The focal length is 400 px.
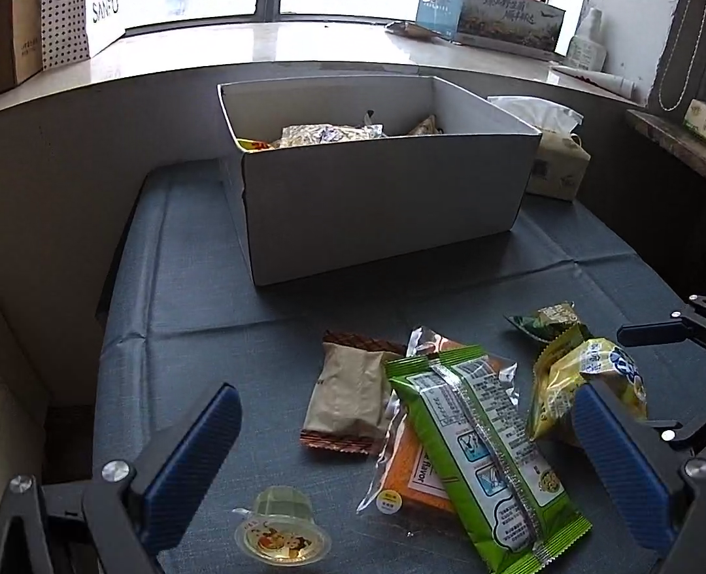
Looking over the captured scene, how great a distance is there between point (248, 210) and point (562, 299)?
29.1cm

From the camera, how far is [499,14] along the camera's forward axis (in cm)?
72.4

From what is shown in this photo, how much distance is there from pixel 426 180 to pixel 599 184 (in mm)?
633

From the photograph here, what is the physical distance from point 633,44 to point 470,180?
71.4cm

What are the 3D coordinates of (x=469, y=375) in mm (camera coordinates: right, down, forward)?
(71, 56, 238)

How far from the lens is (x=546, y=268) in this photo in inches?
15.00

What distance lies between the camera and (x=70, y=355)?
2.128 ft

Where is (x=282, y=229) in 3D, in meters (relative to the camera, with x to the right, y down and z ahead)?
(-0.055, -0.043, 0.306)

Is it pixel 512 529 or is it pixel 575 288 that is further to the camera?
pixel 575 288

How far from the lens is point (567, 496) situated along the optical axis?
19.3 centimetres

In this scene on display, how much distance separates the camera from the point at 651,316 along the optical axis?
33.3 centimetres

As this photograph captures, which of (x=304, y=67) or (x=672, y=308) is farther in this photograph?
(x=304, y=67)

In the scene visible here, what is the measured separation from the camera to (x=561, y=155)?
45.5 cm

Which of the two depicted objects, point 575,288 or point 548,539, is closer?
point 548,539

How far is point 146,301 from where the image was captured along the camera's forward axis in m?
0.310

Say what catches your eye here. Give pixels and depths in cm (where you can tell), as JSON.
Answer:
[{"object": "white box", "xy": [379, 187], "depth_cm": 31.5}, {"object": "orange pack", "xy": [417, 476], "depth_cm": 20.3}, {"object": "blue-grey table cloth", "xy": [261, 311], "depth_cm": 31.4}, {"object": "jelly cup", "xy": [281, 527], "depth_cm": 16.8}, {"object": "small dark green pack", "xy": [546, 320], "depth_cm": 28.3}, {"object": "yellow chip bag", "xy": [587, 378]}]

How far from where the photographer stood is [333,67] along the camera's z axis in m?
0.474

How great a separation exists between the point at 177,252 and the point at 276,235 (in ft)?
0.401
